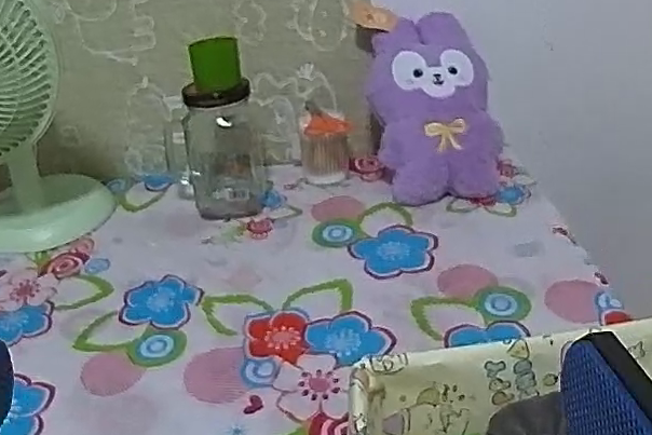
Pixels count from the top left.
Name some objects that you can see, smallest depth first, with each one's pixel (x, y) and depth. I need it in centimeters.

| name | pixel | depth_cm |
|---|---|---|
| small glass jar | [228, 179] | 70.2 |
| purple plush toy | [428, 82] | 70.8 |

